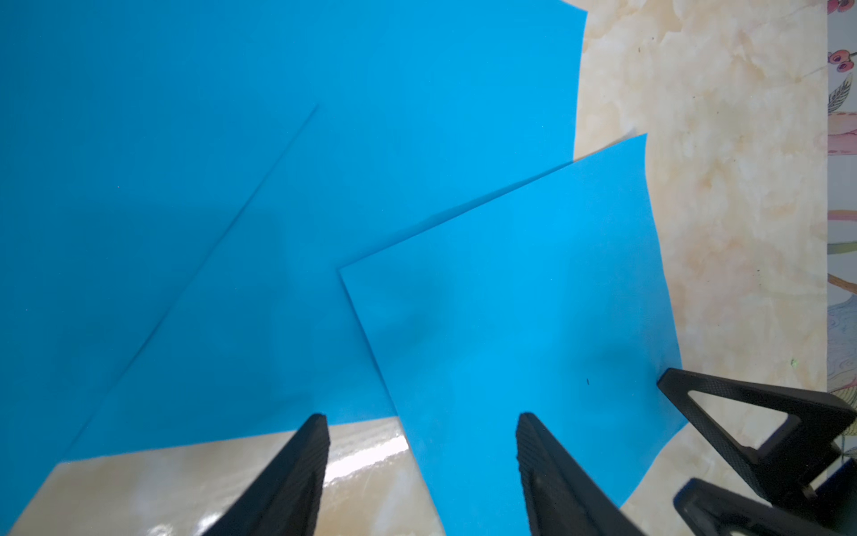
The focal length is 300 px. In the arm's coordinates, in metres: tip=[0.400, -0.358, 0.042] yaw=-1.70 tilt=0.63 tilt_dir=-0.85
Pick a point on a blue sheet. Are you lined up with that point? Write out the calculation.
Blue sheet: pixel (516, 311)
Spot straight below the gripper: (395, 394)
Error right in the image ≈ 0.062 m
Error up in the image ≈ 0.026 m
Image right, in the arm's axes = (cos(yaw), sin(yaw)) = (cos(-1.70), sin(-1.70)) = (-0.129, -0.992)
Image up, in the arm's axes = (-sin(yaw), cos(yaw)) = (0.992, -0.129)
Move = error right * image right + error up * image up = 0.062 * (-0.129, -0.992) + 0.026 * (0.992, -0.129) = (0.018, -0.065) m
New position = tip + move = (0.400, -0.358) + (0.018, -0.065) = (0.418, -0.423) m
Length of the move = sqrt(0.018^2 + (-0.065)^2) = 0.067 m
Lined up (within 0.02 m)? 0.067 >= 0.02, so no
